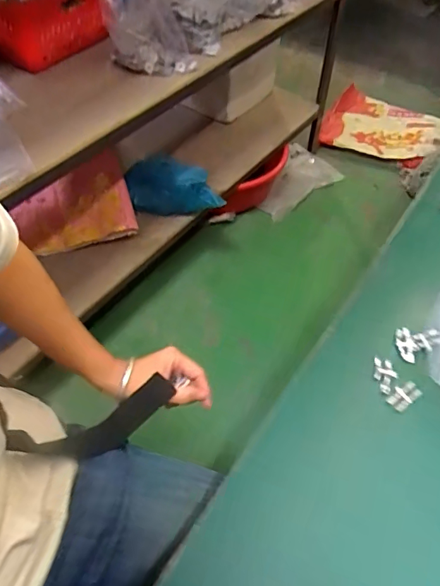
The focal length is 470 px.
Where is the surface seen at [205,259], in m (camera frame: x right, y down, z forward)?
(-0.045, -0.102, 1.421)

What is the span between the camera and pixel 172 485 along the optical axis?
0.50 meters

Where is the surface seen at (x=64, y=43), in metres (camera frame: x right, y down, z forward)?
(-0.330, -0.530, 0.997)

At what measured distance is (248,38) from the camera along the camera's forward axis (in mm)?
1078

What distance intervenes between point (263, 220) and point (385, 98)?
3.176 ft

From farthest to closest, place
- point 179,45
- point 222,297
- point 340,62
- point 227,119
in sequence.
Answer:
1. point 340,62
2. point 227,119
3. point 222,297
4. point 179,45

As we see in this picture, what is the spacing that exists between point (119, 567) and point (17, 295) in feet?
0.94

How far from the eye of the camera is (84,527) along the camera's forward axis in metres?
0.44

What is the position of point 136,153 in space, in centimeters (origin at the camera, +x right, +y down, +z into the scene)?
(-24.1, -40.7, 136.7)

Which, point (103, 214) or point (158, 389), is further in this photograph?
point (103, 214)

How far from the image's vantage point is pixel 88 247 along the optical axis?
3.823ft

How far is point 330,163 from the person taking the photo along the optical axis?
174.9 centimetres

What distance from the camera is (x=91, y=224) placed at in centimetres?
119.3

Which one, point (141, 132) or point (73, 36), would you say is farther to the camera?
point (141, 132)

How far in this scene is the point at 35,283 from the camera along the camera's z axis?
1.544 ft

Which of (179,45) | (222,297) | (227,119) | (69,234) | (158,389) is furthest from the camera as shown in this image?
(227,119)

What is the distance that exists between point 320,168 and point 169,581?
5.218 ft

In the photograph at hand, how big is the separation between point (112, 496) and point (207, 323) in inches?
33.60

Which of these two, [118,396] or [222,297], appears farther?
[222,297]

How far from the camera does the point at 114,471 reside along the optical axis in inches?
18.99

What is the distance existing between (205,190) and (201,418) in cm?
61.2

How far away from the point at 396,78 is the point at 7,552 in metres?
2.18

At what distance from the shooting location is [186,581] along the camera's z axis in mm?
322
